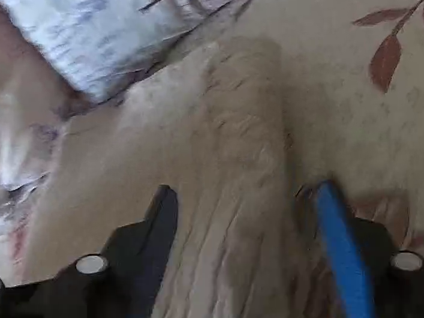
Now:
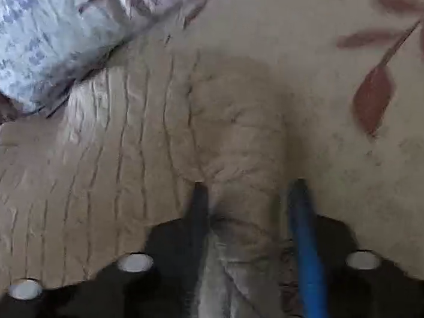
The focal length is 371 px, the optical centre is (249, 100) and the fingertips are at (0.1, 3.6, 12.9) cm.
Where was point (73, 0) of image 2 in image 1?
[137, 2]
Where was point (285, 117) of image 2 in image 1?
[315, 84]
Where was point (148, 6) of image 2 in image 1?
[203, 5]
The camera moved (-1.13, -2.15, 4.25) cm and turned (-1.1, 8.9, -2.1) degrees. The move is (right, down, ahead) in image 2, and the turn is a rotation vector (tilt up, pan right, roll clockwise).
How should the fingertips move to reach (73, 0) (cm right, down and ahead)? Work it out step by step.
In image 1: (137, 2)
Lens distortion: too large to triangulate
Estimated depth ≈ 23.8 cm
Right of the camera ≈ -12.6 cm
Down from the camera ≈ -7.2 cm
From the fingertips = (right, down, depth) - fingertips = (-12.6, -7.2, 23.8) - (0.1, 3.6, 12.9) = (-12.7, -10.8, 10.9) cm
Between the fingers? no
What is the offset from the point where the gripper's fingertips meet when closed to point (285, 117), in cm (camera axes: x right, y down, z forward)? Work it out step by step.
In image 1: (315, 84)
Lens distortion: small
With the camera's turn undone = (315, 84) rotated by (1.1, -8.9, 2.1) degrees = (257, 78)
Disparity in y = 78 - 117 = -39 px
Pixels from centre = 78 - 100 = -22 px
Depth = (focal length · move down - pixels from centre · move ahead) / disparity = (371 · (-2.15) - (-22) · 4.25) / (-39) = (-797.65 - (-93.5)) / (-39) = -704.15 / (-39) = 18.1 cm
Right of the camera = (x - centre x) · depth / focal length = (285 - 249) · 18.1 / 371 = 1.8 cm
Down from the camera = (y - centre y) · depth / focal length = (117 - 100) · 18.1 / 371 = 0.8 cm
From the fingertips = (right, down, depth) - fingertips = (1.8, 0.8, 18.1) - (0.1, 3.6, 12.9) = (1.7, -2.8, 5.2) cm
Between the fingers? no
